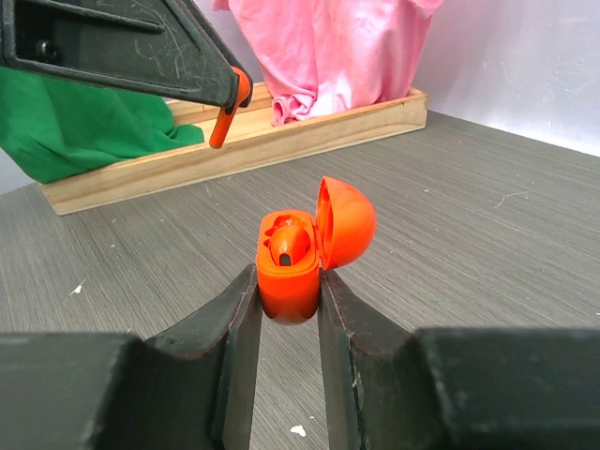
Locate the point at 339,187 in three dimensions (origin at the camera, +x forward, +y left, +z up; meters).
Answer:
(0.124, -0.015, 0.014)

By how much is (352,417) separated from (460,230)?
1.224 feet

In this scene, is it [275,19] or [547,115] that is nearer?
[547,115]

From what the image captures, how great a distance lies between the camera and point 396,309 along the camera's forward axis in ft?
1.057

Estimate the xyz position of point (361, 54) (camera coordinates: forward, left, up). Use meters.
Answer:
(0.514, -0.093, 0.245)

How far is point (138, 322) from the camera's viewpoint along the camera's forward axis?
13.53 inches

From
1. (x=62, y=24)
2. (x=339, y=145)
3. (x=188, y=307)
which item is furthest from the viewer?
(x=339, y=145)

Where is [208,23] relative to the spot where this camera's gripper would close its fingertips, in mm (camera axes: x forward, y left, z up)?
(3, 34, 104)

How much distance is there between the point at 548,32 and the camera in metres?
0.484

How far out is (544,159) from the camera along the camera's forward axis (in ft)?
1.585

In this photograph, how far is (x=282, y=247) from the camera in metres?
0.116

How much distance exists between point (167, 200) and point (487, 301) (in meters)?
0.405

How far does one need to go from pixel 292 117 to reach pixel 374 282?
37.6 cm

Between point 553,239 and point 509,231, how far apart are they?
0.131 feet

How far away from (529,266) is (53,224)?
0.567 m

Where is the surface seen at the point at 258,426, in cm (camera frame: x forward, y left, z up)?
(25.7, 2.6, -13.8)

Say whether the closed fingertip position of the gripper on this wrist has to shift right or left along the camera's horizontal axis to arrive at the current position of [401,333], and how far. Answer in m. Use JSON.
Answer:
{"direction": "right", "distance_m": 0.025}

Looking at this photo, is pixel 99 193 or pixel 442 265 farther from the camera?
pixel 99 193

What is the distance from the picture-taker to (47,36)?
13.5 cm

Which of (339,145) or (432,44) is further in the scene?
(432,44)

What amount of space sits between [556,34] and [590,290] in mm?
359

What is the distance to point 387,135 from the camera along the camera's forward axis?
22.81 inches

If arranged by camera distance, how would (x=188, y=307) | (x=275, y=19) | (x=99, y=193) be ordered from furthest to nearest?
(x=275, y=19)
(x=99, y=193)
(x=188, y=307)

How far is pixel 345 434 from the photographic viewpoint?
7.4cm

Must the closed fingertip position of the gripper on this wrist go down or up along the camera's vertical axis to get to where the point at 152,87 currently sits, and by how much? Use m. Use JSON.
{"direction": "up", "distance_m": 0.071}

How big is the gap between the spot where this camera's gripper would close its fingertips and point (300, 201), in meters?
0.325

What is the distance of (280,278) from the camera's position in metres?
0.111
